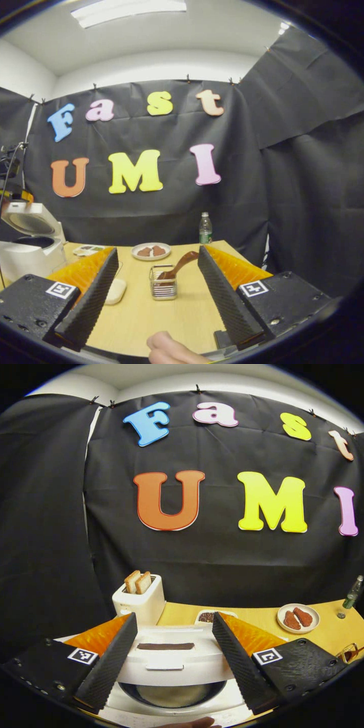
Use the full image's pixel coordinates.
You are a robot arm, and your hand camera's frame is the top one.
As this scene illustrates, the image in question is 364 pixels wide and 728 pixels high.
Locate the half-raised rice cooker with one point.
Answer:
[27, 252]

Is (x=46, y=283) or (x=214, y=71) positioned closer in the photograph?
(x=46, y=283)

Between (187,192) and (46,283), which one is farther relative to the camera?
(187,192)

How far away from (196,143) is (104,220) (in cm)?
70.6

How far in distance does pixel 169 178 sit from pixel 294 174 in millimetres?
820

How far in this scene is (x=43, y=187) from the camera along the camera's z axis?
2.114 feet

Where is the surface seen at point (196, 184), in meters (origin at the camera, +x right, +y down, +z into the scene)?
(0.082, 0.014, 0.884)

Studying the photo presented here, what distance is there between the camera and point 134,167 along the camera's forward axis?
85.8 cm

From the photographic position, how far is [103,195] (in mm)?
783

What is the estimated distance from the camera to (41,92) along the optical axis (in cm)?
60.9

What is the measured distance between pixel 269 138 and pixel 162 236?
0.955m

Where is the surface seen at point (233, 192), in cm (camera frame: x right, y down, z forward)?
(29.8, 6.5, 89.3)

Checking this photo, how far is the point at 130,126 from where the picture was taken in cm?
87.3

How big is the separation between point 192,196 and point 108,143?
57.9cm

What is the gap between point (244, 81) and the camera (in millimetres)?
989

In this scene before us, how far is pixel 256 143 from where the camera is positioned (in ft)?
3.102

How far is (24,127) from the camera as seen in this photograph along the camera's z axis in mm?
546

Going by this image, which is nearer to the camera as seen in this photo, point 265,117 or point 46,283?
point 46,283

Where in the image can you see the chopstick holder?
(163, 289)
